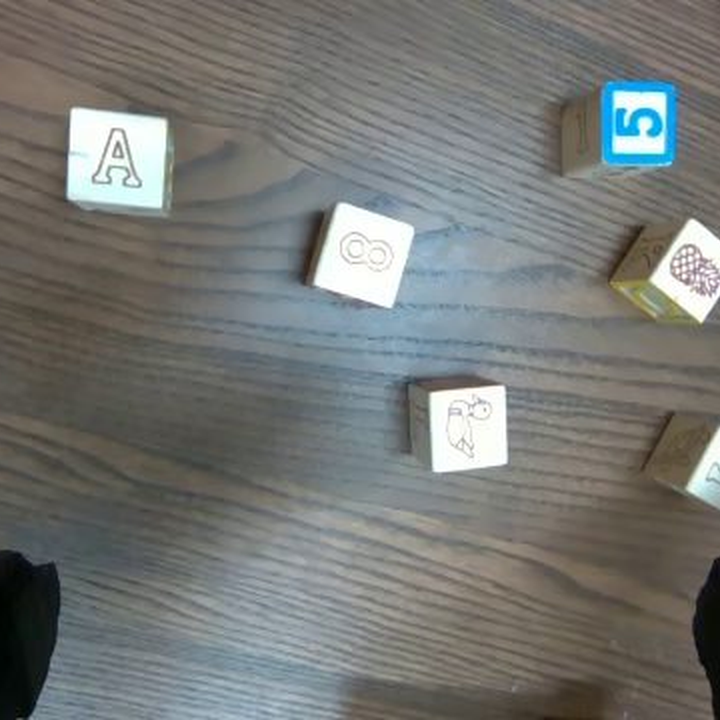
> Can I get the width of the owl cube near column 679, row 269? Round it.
The owl cube near column 679, row 269: about 4 cm.
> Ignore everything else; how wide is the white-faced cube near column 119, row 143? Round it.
Best guess: 3 cm.
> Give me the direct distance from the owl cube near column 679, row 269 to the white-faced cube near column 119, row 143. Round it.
Around 21 cm.
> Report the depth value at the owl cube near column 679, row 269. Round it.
Close to 25 cm.
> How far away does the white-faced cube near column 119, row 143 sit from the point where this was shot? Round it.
It's 21 cm away.
